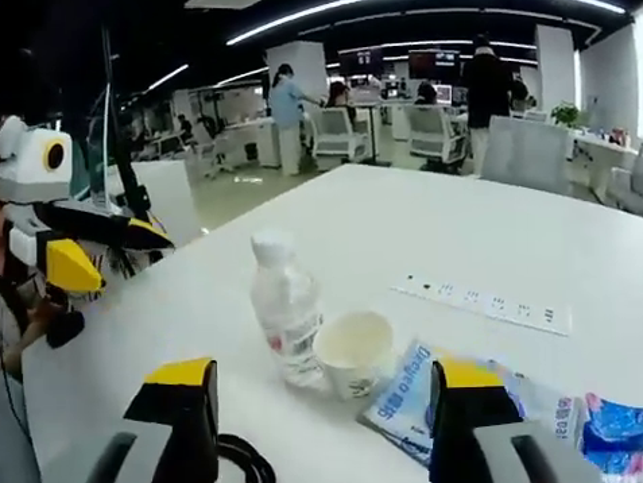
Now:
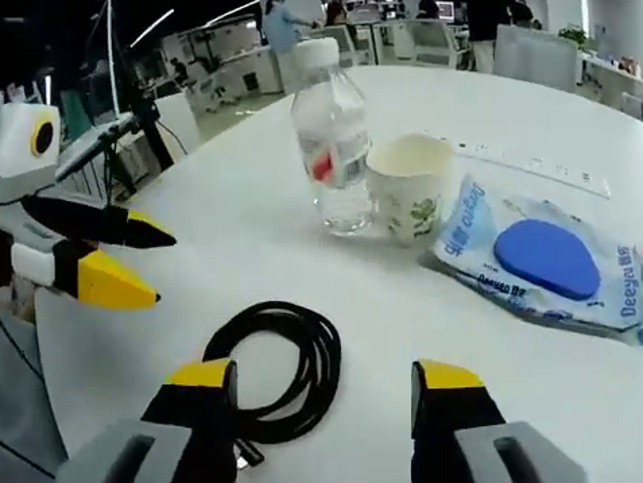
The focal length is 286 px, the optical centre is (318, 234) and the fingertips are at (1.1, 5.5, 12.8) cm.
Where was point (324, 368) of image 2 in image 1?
out of view
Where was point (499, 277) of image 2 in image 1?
[423, 439]
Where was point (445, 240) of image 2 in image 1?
[380, 405]
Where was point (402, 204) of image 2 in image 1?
[340, 381]
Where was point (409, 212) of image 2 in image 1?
[347, 385]
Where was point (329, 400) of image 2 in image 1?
out of view
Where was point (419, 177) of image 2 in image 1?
[353, 368]
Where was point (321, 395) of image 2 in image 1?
out of view
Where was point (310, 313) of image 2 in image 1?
[256, 454]
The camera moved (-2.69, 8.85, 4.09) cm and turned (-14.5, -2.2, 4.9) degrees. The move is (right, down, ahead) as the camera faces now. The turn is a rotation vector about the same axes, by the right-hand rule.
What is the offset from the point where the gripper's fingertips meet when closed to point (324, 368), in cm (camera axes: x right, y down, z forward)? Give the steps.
Same point in image 1: out of view, so can't triangulate
Depth by eye ≈ 17.0 cm
Right of the camera ≈ 0.4 cm
Down from the camera ≈ 8.6 cm
Offset = (right, down, depth) - fingertips = (0.4, 8.6, 17.0) - (1.1, 5.5, 12.8) = (-0.7, 3.1, 4.2) cm
Between the fingers? no
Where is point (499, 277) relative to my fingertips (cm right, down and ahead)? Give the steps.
Same point in image 1: (423, 439)
Lens distortion: large, but it has little effect on this depth
With the camera's turn undone = (423, 439) rotated by (14.5, 2.2, -4.9) degrees = (434, 338)
Shift in x = 434 - 499 = -65 px
Pixels from centre = 434 - 318 = 116 px
Depth = (focal length × move right - pixels from centre × move ahead) / shift = (286 × (-2.69) - 116 × 4.09) / (-65) = (-769.34 - 474.44) / (-65) = -1243.78 / (-65) = 19.1 cm
Right of the camera ≈ 14.3 cm
Down from the camera ≈ 3.4 cm
Offset = (right, down, depth) - fingertips = (14.3, 3.4, 19.1) - (1.1, 5.5, 12.8) = (13.2, -2.1, 6.3) cm
Between the fingers? no
